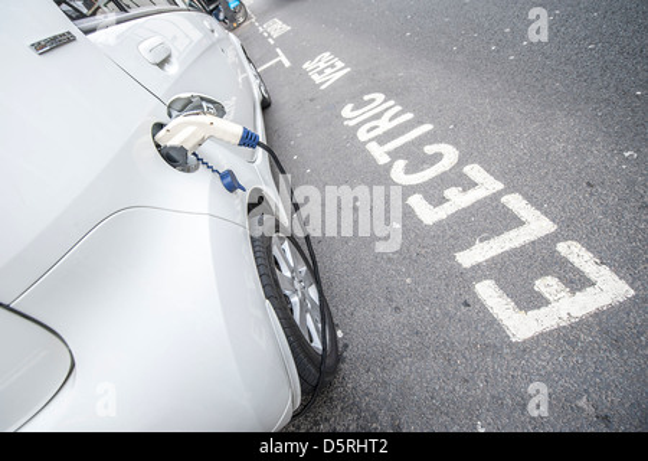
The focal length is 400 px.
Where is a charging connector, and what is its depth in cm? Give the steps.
Pixel: (203, 131)
Edge pixels: (159, 131), (258, 136)
Size in pixels = √((258 − 159)² + (136 − 131)²) = 99 px
Physical size ≈ 23.5 cm
Depth = focal length × physical size / size in pixels = 400 × 23.5 / 99 = 94.9 cm
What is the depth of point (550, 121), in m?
1.53
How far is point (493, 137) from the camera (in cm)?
158.8
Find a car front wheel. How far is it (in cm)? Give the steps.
Pixel: (298, 307)
Edge pixels: (272, 235), (326, 383)
Size in pixels = √((326 − 272)² + (383 − 235)²) = 158 px
Physical size ≈ 42.2 cm
Depth = focal length × physical size / size in pixels = 400 × 42.2 / 158 = 106.8 cm
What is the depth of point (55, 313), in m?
0.69
